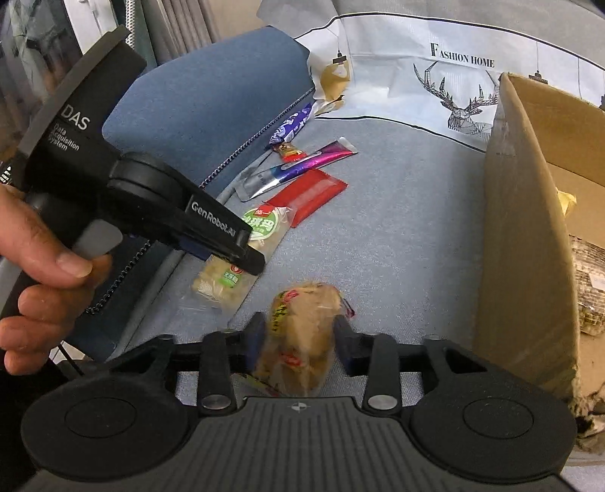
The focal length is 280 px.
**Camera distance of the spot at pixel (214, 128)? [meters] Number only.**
0.293

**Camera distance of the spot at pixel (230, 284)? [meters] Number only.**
0.218

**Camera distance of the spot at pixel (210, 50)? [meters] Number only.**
0.325

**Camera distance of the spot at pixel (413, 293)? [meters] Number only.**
0.214

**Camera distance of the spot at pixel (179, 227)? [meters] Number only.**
0.136

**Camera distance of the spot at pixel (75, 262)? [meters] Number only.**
0.103

